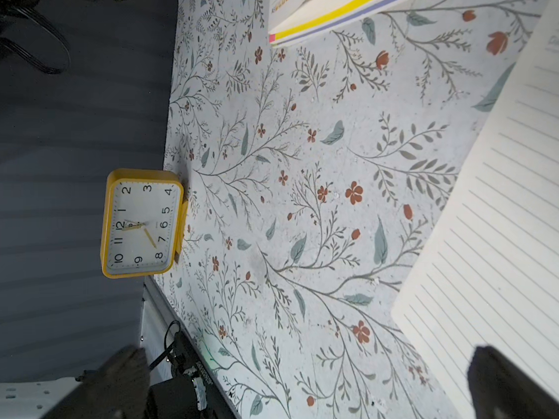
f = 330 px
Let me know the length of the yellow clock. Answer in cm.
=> Roughly 15.4 centimetres at its longest.
